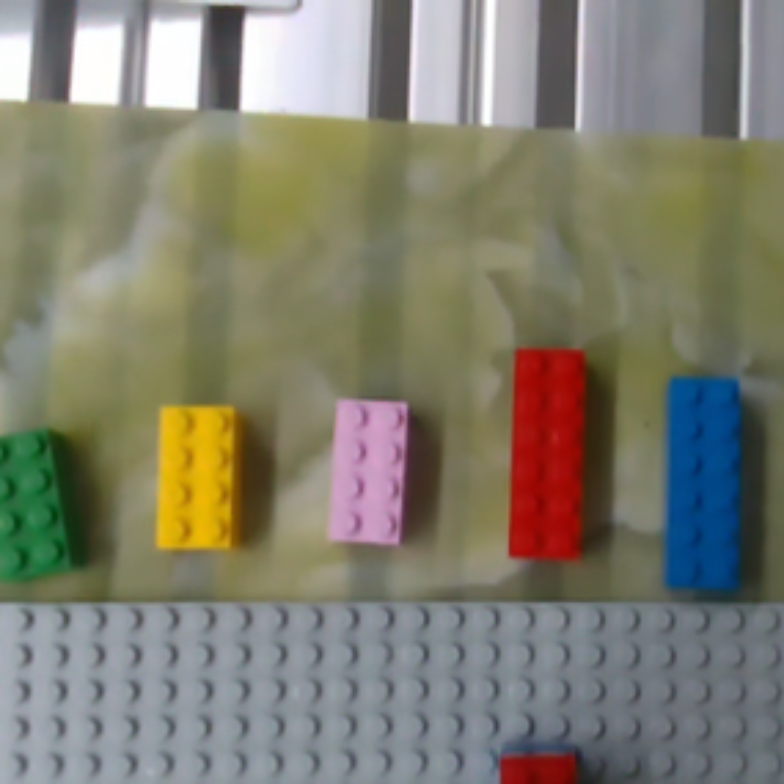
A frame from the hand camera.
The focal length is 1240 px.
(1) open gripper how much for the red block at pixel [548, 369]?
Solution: 15 mm
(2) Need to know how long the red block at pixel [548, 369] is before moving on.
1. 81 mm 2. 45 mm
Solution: 2
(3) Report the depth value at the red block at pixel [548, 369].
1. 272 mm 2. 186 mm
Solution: 1
